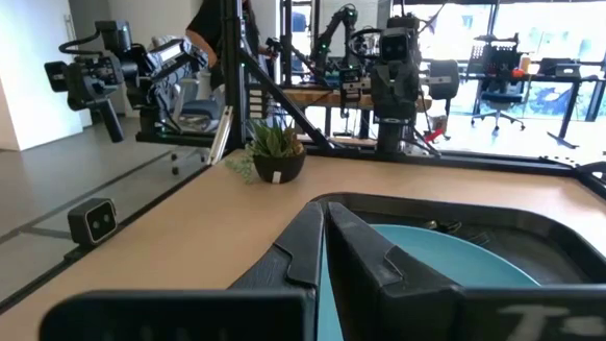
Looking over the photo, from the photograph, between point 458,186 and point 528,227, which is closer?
point 528,227

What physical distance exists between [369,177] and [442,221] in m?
0.223

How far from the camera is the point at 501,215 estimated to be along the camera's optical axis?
0.526m

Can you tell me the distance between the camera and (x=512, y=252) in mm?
470

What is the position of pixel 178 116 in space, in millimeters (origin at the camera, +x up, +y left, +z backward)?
(154, 355, -943)

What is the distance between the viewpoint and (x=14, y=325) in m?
0.351

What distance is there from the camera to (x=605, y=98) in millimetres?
3435

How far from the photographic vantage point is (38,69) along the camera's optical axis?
3.341 m

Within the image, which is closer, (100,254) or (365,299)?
(365,299)

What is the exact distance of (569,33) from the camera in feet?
10.626

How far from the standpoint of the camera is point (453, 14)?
3.267 metres

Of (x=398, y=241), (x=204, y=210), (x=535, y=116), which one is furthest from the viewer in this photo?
(x=535, y=116)

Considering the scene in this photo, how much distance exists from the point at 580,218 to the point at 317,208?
0.694 meters

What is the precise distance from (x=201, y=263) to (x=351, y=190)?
337mm

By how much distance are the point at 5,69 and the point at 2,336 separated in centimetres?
389.0

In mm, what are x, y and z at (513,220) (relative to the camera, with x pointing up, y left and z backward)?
(-77, -326, -522)

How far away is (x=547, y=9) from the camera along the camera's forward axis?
317.4 cm

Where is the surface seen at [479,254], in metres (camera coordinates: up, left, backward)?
(-0.093, -0.195, -0.373)

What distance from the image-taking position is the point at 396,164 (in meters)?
0.824

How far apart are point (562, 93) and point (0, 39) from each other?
543.8 cm

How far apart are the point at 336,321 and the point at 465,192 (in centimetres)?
47.9

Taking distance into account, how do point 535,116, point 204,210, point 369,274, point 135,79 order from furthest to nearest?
point 535,116, point 135,79, point 204,210, point 369,274
